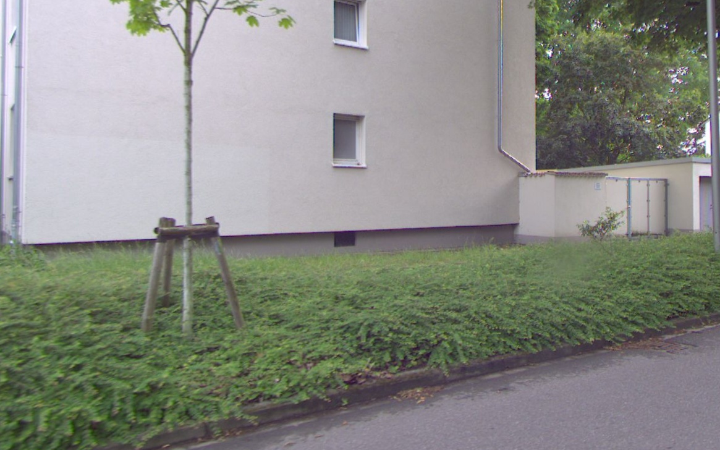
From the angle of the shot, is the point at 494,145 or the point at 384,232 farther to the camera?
the point at 494,145

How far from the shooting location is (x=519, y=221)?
56.5 ft

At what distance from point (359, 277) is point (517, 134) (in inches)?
484

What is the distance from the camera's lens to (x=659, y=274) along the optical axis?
7534 millimetres

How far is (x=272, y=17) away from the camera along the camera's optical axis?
191 inches

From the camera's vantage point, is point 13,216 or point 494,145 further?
point 494,145

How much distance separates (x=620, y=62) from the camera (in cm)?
2777

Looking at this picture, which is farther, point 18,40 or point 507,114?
point 507,114

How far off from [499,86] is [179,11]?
13.0 metres

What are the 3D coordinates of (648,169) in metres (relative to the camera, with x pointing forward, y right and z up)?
(19.62, 9.66, 1.77)

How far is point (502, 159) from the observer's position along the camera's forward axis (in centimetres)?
1693

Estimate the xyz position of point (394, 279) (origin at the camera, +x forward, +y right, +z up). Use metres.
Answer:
(6.35, 0.37, -0.53)

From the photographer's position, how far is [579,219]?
1683 cm

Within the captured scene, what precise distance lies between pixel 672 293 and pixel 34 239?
1002cm

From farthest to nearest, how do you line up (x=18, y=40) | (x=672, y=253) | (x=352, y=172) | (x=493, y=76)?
(x=493, y=76)
(x=352, y=172)
(x=18, y=40)
(x=672, y=253)

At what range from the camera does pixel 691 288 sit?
745 centimetres

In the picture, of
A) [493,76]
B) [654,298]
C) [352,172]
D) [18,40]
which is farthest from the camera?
[493,76]

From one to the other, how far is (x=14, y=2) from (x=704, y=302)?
11945 mm

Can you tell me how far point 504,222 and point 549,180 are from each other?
6.13 ft

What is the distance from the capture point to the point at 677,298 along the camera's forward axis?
285 inches

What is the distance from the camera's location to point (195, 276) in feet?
21.0

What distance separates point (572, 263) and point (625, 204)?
39.0 feet

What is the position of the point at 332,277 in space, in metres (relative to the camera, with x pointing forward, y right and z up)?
(6.39, -0.28, -0.52)
